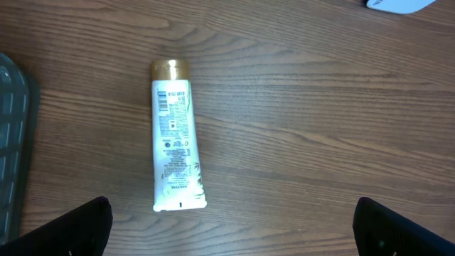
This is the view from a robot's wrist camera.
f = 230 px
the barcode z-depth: 11 inches
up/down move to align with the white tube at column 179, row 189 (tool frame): Down by 6 inches
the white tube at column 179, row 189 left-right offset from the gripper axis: Left by 3 inches
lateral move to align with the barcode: Left by 3 inches
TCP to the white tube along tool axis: 7 inches
